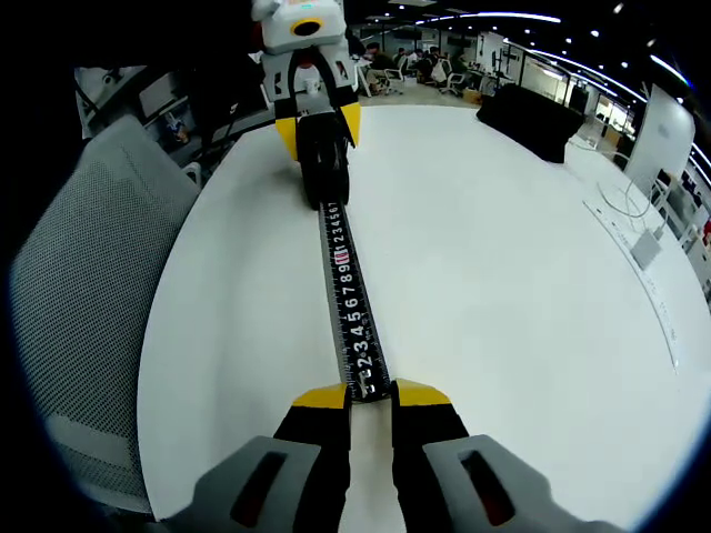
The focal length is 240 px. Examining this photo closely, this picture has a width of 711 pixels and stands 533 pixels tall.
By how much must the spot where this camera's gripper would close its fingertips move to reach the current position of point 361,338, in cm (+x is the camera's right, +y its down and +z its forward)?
(-0.6, -2.3, 1.1)

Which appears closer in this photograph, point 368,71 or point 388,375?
point 388,375

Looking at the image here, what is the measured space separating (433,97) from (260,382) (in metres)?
4.783

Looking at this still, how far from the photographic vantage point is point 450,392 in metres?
0.121

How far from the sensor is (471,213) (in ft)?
0.698

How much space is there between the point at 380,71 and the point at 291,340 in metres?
4.795

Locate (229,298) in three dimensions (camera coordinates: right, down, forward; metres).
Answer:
(-0.110, 0.021, 0.170)

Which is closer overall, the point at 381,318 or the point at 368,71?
the point at 381,318

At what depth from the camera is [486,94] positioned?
312.7 cm

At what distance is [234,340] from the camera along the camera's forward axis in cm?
14.8

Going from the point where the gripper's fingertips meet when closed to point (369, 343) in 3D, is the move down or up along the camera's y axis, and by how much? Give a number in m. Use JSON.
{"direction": "up", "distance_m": 0.020}

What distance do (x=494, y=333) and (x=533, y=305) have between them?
0.153 feet

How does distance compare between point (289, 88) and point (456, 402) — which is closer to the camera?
point (456, 402)

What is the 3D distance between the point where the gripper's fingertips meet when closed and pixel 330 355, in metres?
0.031

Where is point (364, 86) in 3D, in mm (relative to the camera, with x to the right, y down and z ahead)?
(3, -3384, 3296)

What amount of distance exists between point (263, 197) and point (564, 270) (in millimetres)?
334

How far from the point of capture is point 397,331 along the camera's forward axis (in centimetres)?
14.7

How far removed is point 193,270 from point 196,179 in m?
1.114

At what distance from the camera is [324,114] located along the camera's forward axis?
178 millimetres

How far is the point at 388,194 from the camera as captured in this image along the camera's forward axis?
0.769 feet

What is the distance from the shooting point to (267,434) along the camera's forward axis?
0.109 meters

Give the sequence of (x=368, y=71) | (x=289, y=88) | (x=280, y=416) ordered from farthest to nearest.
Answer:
1. (x=368, y=71)
2. (x=289, y=88)
3. (x=280, y=416)

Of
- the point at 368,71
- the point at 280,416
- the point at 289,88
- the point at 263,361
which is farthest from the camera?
the point at 368,71

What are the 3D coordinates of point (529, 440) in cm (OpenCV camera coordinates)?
(10.4, 10.6, 9.2)

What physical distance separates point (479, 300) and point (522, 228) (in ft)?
0.364

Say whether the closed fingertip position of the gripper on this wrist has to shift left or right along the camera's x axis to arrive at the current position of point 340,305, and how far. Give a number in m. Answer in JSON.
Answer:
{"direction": "left", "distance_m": 0.019}

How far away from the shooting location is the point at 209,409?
4.55 inches
